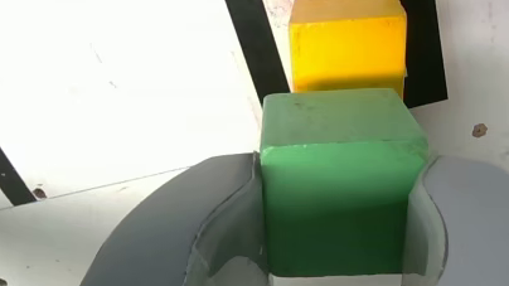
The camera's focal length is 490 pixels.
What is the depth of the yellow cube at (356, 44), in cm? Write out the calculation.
Real size ≈ 3.9 cm
Opposite edges: (291, 44), (406, 44)
Apparent size = 406 - 291 = 115 px
Depth = focal length * real size / apparent size = 490 * 3.9 / 115 = 16.6 cm
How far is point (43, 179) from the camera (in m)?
0.32
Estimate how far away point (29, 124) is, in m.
0.30
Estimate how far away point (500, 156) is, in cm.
27.4
